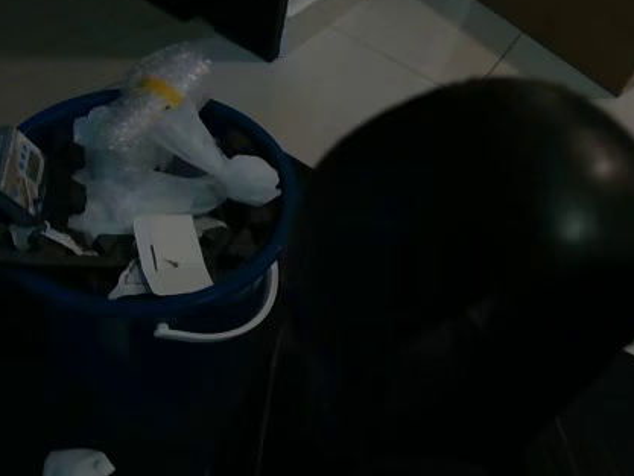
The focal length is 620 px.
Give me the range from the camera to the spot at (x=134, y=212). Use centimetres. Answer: 56.5 cm.
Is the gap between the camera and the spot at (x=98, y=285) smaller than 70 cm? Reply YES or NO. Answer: YES.
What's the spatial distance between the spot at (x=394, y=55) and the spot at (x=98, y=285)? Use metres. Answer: 0.888 m.
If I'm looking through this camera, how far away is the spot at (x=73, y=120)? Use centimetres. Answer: 61.8 cm.
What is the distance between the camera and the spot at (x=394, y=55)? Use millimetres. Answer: 1232 mm.
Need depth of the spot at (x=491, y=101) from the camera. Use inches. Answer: 2.1 in.
